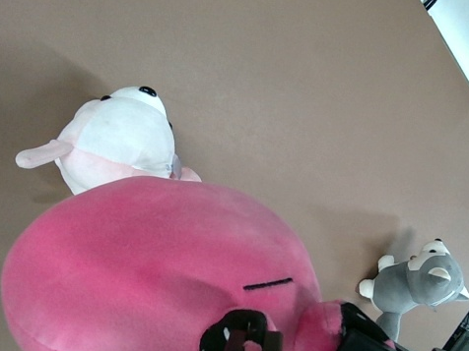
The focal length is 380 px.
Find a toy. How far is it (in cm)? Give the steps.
Position in the image: (430, 280)
Edge pixels: (375, 306), (455, 261)
Size in pixels = √((455 − 375)² + (306 − 261)²) = 92 px
Real size ≈ 18.6 cm
Distance from the camera = focal length × real size ÷ size in pixels = 380 × 18.6 ÷ 92 = 76.8 cm
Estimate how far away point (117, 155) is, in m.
0.328
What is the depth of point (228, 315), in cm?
17.7
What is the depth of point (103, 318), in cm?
17.7
